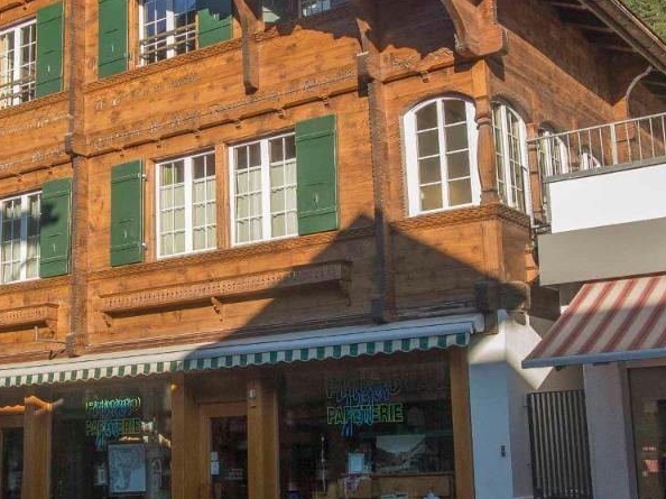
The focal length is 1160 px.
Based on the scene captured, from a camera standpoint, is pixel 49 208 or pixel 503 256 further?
pixel 49 208

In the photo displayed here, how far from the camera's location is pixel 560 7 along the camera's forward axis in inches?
625

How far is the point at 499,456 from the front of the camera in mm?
12683

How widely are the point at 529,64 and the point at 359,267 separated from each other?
3.46m

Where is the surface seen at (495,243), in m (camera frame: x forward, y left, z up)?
(13.07, -1.79, 0.06)

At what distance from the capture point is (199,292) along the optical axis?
591 inches

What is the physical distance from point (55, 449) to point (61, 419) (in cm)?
45

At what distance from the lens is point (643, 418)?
13.0m

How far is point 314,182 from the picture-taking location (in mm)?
14476

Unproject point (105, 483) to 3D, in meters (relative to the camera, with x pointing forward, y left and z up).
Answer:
(16.17, 3.19, -3.29)

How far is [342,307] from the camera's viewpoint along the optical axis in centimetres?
1412

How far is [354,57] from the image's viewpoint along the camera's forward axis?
14388 mm

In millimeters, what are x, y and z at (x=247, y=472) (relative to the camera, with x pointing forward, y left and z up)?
(14677, 1086, -2820)

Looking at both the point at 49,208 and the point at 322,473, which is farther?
the point at 49,208

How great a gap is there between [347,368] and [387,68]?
366cm

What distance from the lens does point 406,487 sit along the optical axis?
13.4m

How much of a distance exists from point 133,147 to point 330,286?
13.2ft

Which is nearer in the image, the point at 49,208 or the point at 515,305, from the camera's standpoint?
the point at 515,305

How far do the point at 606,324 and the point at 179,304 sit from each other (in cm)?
576

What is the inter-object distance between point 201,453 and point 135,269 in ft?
9.01

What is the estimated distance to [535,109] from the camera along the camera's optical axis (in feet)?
48.5
